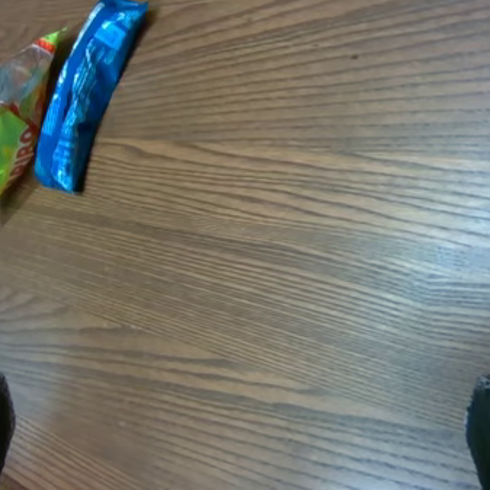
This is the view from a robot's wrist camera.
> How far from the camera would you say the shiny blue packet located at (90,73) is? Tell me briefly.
42.1 cm, roughly.
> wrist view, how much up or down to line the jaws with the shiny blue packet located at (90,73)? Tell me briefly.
Go 2.1 cm up.
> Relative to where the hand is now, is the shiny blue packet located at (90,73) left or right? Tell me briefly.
left
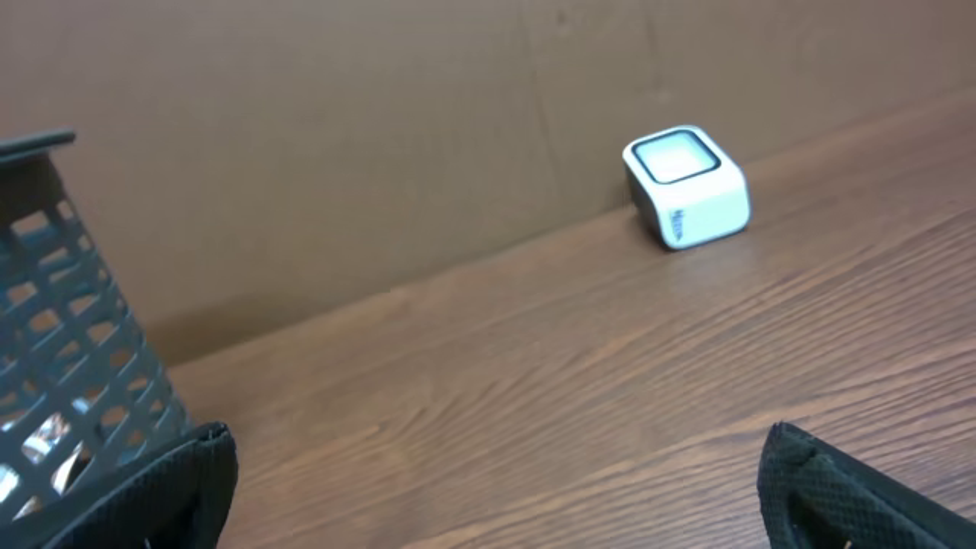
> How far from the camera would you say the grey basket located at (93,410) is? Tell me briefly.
28.5 cm, roughly.
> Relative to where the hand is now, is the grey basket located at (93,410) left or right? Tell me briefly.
left
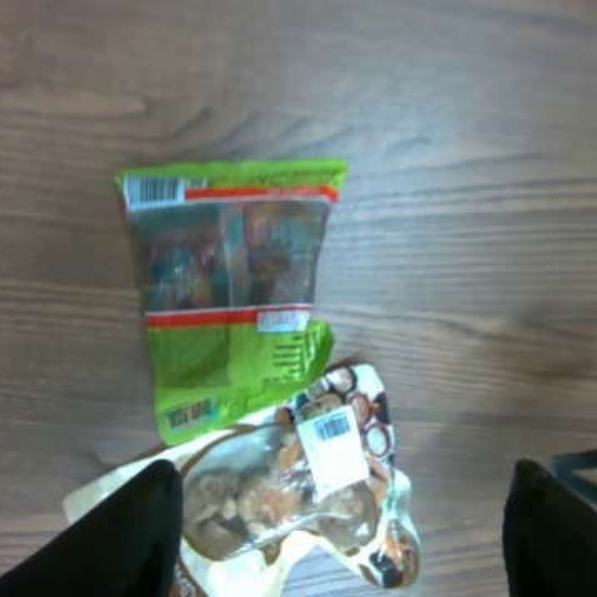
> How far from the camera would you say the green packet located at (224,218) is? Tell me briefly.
32.3 cm, roughly.
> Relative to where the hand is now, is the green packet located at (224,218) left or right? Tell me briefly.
left
